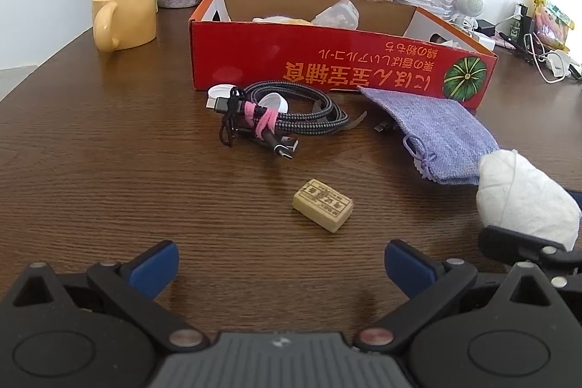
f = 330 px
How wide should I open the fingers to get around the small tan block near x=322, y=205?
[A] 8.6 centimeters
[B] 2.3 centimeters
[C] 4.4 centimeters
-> B
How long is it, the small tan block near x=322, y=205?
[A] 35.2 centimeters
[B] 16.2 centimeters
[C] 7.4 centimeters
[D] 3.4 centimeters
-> D
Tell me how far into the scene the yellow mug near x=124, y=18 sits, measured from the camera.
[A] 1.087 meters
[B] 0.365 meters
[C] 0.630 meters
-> B
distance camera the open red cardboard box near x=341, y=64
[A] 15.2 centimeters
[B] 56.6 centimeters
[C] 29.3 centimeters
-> C
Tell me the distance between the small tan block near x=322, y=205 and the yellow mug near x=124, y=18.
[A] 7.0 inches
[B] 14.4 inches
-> B
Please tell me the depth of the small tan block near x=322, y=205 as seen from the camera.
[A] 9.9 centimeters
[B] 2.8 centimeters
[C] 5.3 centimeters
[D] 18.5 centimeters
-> D
